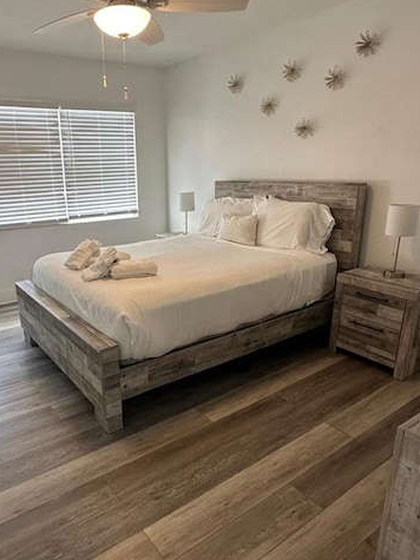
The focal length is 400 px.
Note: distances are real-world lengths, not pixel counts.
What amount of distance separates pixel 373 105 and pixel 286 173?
3.05 ft

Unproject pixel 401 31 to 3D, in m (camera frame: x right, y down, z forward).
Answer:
(1.30, -1.73, 3.09)

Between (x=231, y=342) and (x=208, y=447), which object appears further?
(x=231, y=342)

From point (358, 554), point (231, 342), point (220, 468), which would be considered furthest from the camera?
point (231, 342)

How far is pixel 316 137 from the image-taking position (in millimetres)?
3712

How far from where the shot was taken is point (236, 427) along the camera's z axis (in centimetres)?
231

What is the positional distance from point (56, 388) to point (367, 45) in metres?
3.38

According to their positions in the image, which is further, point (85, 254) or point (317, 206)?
point (317, 206)

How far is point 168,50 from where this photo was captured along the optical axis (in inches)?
170

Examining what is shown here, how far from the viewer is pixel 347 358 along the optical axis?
10.4ft

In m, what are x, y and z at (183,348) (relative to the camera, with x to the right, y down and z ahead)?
(-0.18, 0.43, 2.48)

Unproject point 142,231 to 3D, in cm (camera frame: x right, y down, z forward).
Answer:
(-95, -64, 534)

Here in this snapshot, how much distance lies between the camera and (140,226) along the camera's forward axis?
5308mm

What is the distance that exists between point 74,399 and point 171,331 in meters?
0.82

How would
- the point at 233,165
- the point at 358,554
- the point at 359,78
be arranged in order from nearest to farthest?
the point at 358,554 < the point at 359,78 < the point at 233,165

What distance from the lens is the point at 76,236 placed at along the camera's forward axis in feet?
15.5

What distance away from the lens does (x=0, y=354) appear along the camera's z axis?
3.09 m

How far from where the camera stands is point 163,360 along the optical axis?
93.5 inches

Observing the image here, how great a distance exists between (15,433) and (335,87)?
3509 millimetres

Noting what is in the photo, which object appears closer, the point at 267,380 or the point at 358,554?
the point at 358,554

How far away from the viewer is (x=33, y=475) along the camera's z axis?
1860 mm

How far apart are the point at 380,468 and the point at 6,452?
1.92 m

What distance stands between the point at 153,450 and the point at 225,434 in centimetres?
42
